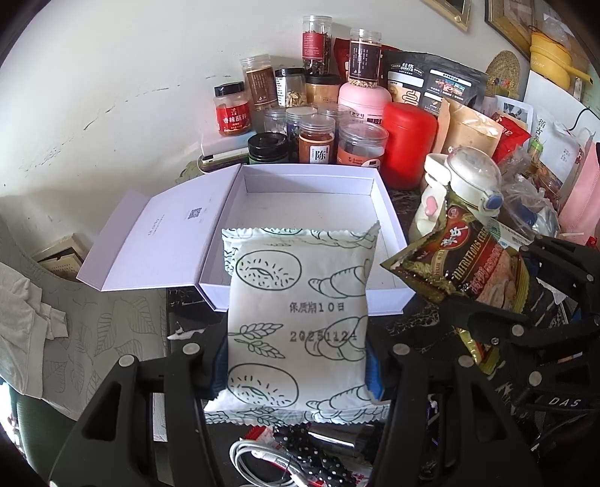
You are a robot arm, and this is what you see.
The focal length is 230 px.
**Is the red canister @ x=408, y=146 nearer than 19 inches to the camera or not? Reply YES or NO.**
YES

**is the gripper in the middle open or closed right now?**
it's closed around a packet.

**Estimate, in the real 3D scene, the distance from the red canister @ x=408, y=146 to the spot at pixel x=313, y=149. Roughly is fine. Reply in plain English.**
approx 7 inches

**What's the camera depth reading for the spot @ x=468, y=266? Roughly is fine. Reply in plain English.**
Somewhere near 4 inches.

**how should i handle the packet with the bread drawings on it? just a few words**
grip gently, don't crush it

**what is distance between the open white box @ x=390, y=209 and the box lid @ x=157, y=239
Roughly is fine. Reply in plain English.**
It's about 13 inches.

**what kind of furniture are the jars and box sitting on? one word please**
table

